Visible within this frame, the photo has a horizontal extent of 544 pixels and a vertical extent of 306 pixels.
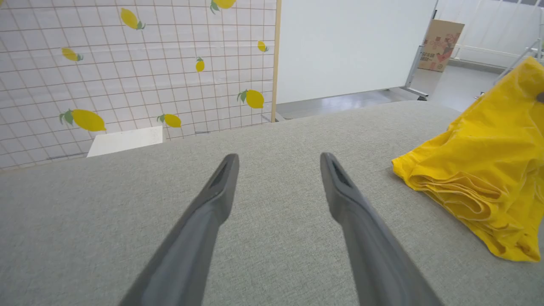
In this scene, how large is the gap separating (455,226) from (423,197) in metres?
0.042

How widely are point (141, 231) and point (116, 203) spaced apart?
0.183 ft

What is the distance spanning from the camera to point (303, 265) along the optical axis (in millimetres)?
175

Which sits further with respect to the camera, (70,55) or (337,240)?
(70,55)

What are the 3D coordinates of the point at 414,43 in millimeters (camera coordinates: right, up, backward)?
(950, 680, -1346)

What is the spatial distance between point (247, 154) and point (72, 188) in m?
0.220

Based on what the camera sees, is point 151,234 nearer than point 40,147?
Yes

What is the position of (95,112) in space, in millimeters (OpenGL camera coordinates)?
(-590, 113, -677)

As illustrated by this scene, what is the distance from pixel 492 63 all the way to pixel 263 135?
3.669 metres

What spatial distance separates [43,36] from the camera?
1.710 ft

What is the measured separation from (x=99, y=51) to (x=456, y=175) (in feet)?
2.846

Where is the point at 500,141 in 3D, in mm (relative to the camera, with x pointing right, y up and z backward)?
(247, 5, -210)

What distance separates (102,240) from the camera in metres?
0.186

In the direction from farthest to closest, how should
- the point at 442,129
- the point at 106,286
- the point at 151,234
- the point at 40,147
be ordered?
the point at 40,147 → the point at 442,129 → the point at 151,234 → the point at 106,286

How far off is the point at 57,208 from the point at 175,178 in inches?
4.94

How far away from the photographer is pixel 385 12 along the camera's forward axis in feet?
3.711

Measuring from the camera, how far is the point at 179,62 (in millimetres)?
700

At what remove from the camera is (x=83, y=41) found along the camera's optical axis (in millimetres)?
566

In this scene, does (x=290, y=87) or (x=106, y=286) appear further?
(x=290, y=87)

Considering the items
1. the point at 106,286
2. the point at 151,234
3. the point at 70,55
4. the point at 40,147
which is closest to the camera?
the point at 106,286

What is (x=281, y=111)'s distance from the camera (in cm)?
120.9

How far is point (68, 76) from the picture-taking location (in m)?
0.594

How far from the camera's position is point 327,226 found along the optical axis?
206 millimetres
